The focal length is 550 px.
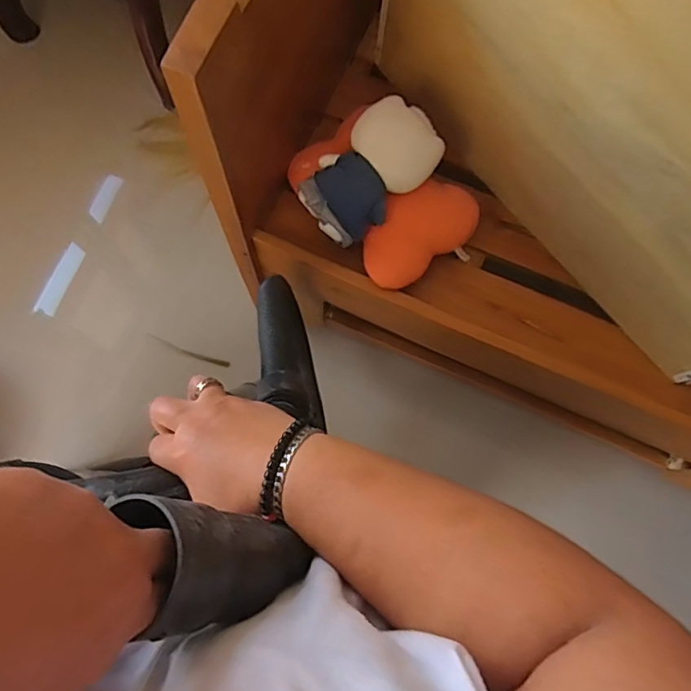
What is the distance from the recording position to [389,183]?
80.4 cm

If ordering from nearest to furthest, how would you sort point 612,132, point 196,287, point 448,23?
1. point 612,132
2. point 448,23
3. point 196,287

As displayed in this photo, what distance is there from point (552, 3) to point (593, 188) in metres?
0.224

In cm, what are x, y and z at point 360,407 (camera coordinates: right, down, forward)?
(3.1, 13.6, 118.1)

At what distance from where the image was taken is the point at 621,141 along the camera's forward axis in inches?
25.80

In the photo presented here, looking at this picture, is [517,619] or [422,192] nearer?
[517,619]

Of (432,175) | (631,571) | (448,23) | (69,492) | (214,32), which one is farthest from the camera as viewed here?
(631,571)

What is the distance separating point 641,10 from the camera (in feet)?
1.796

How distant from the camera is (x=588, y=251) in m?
0.805

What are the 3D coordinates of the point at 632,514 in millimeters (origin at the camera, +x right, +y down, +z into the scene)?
(576, 342, 1114)

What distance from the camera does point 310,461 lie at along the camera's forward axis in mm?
302

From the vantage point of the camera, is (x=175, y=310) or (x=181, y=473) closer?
(x=181, y=473)

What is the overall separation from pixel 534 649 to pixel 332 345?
3.083ft

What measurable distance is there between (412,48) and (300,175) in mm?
251

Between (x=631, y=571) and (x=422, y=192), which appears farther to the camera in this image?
(x=631, y=571)

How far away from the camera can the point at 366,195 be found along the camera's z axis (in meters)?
0.796

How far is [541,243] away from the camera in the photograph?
33.89 inches

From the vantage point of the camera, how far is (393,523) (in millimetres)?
269

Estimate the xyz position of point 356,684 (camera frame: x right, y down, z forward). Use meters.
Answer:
(0.004, 0.113, 0.180)

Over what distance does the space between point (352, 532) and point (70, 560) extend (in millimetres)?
149

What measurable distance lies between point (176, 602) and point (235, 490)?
0.116 metres

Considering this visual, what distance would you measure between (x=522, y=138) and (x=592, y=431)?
0.624 m

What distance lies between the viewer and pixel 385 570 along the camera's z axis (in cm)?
26.4
